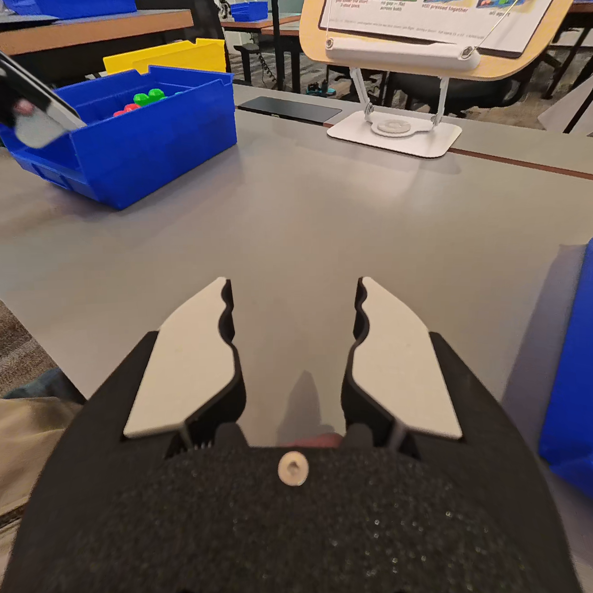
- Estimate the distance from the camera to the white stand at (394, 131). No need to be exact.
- 47 cm.
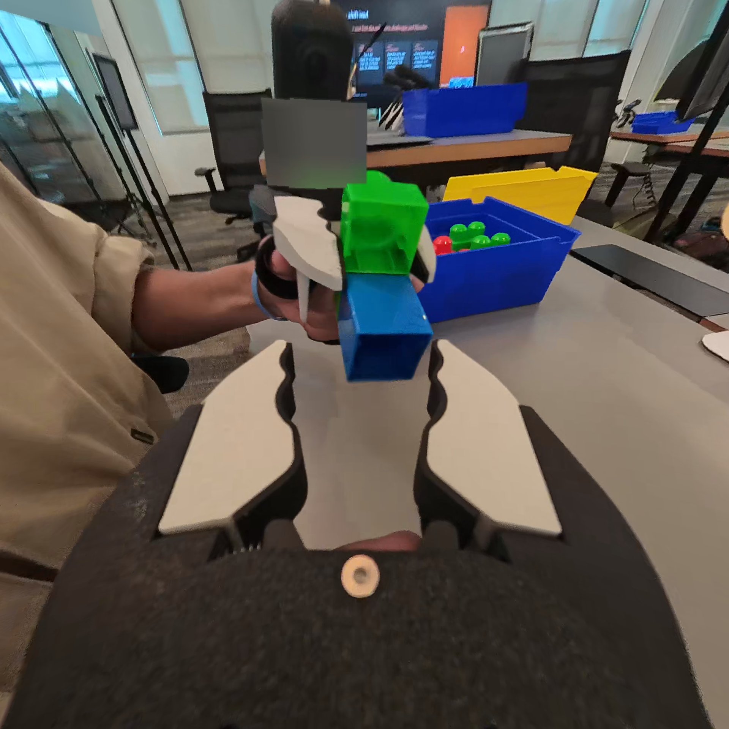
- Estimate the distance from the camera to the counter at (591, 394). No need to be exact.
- 32 cm.
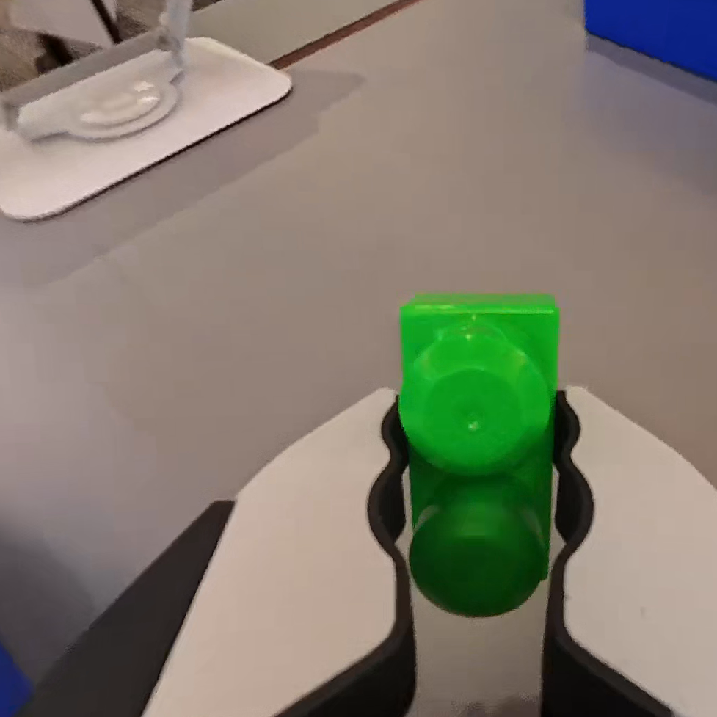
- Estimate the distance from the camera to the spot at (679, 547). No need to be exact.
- 7 cm.
